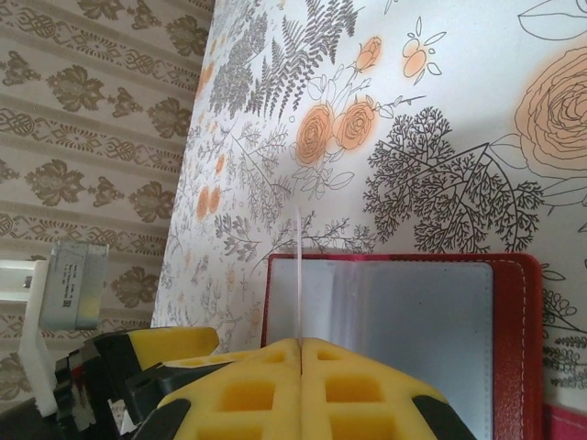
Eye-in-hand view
Is the camera closer to the spot at pixel <204, 83> than to the spot at pixel <332, 386>? Reply YES or NO. Answer: NO.
The spot at pixel <360, 376>: more than 17 cm from the lens or not? Reply YES or NO. Answer: NO.
distance from camera to the spot at pixel <194, 116>? No need to be exact. Answer: Roughly 51 cm.
